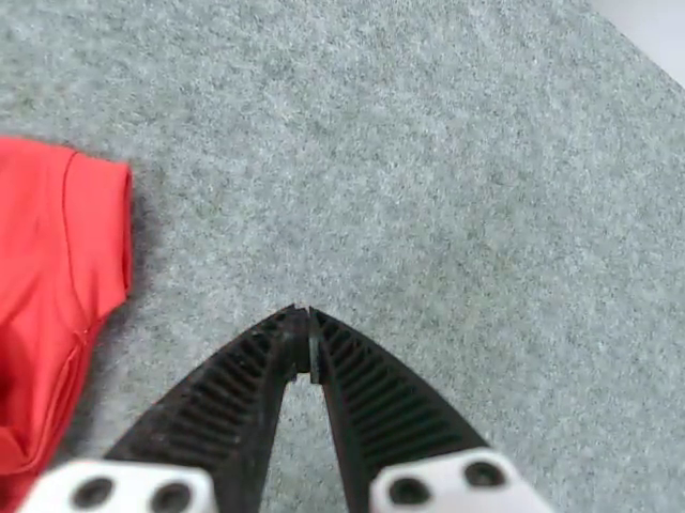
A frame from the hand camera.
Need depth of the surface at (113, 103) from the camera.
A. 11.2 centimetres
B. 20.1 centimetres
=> B
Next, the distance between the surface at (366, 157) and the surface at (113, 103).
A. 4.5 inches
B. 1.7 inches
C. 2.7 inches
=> A
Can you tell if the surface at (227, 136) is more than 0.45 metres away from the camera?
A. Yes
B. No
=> B
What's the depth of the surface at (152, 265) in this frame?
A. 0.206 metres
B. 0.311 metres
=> A
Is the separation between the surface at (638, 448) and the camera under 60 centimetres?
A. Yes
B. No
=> A
